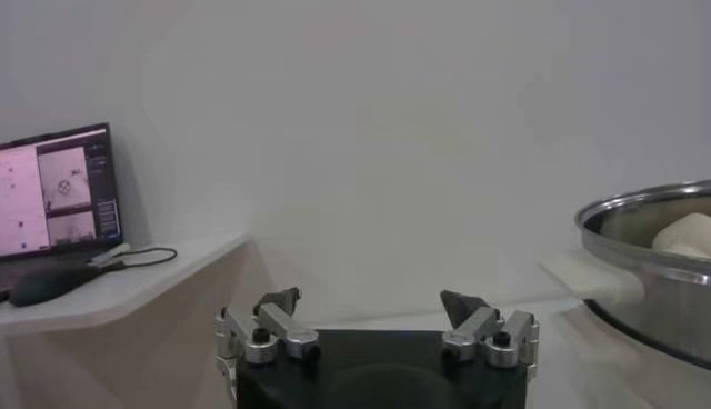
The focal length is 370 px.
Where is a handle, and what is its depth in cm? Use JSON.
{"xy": [591, 279], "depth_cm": 29.1}
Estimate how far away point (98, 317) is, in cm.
39.8
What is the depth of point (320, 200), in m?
0.700
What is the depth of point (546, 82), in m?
0.602
